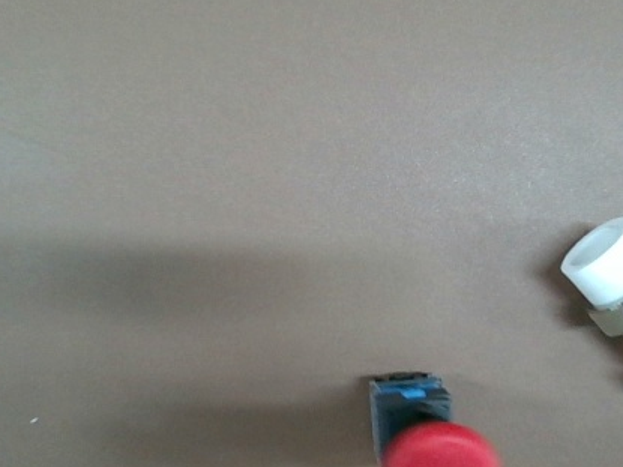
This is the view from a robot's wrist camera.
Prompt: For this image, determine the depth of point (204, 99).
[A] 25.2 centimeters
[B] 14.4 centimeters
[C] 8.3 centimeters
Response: [A]

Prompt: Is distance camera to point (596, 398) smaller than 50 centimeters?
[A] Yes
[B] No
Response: [A]

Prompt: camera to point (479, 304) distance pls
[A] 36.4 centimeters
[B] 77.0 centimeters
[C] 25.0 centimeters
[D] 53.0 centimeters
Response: [C]

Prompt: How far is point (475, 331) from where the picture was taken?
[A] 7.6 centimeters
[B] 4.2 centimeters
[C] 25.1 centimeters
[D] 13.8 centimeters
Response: [C]

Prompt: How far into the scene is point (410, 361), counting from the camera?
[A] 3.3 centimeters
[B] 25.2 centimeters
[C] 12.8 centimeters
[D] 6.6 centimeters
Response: [B]

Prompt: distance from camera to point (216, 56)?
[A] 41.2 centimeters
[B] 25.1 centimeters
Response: [B]

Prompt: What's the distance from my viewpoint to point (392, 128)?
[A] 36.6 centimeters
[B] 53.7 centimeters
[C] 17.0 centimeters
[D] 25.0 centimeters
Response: [D]

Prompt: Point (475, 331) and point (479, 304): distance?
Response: 1.2 centimeters

